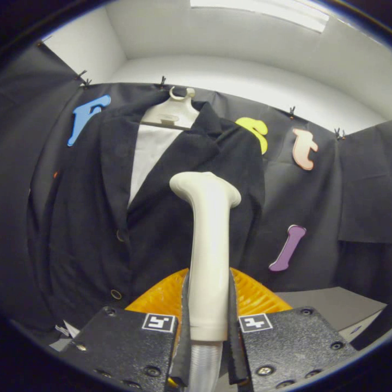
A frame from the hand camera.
[request] Okay, the spot at (88, 210) versus the garment steamer seen at (208, 239): which one's closer to the camera?
[reply] The garment steamer seen at (208, 239).
[request] From the camera, how far is the dark jacket seen at (98, 218) (cm)?
[reply] 25.1 centimeters.
[request] is the spot at (296, 90) further away than 200 centimeters from cam
[reply] Nope.
[request] Give me the range from the camera to the spot at (125, 152). Measure in cm.
[reply] 27.4 centimeters.
[request] What is the direct line distance between the dark jacket seen at (98, 218) and the garment steamer seen at (208, 239) (cm)?
[reply] 20.9 centimeters.
[request] Is the camera closer to the spot at (125, 150) than to the spot at (231, 131)?
[reply] Yep.
[request] Between the spot at (345, 277) and the spot at (190, 139), what's closest to the camera?
[reply] The spot at (190, 139).
[request] Work out how far the spot at (125, 150) is from the spot at (88, 210). Measure in cm.
[reply] 13.1 centimeters.
